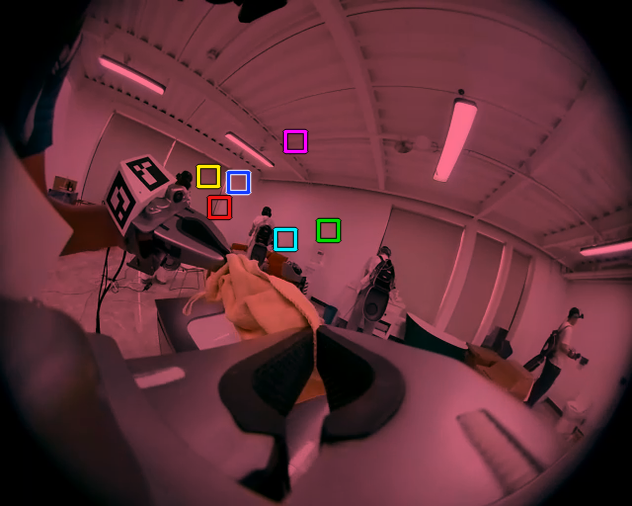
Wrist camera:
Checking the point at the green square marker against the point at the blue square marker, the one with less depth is the point at the green square marker.
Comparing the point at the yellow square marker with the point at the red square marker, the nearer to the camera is the point at the yellow square marker.
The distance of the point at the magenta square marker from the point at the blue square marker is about 8.9 ft.
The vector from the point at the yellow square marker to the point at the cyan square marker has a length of 9.5 ft.
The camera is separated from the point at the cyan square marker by 13.1 ft.
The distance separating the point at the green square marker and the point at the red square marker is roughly 11.0 ft.
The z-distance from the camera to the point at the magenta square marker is 7.9 ft.
